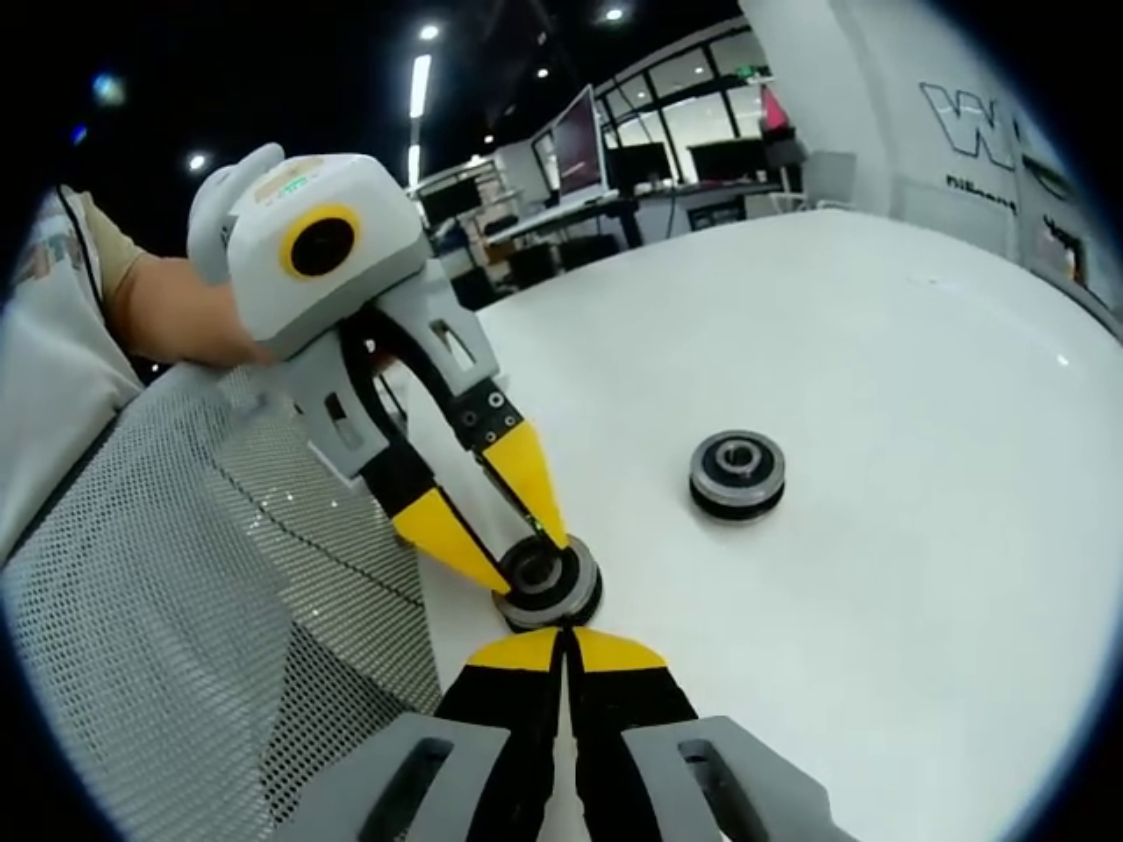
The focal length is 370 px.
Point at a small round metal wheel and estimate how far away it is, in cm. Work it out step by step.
Position in the image: (555, 586)
Opposite edges: (510, 584), (600, 581)
Size in the image = √((600 − 510)² + (584 − 581)²) = 90 px
True size ≈ 3.3 cm
Distance from the camera = focal length × true size / size in the image = 370 × 3.3 / 90 = 13.6 cm
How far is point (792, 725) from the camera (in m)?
0.076
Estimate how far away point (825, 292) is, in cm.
28.4
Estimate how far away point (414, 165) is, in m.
3.446
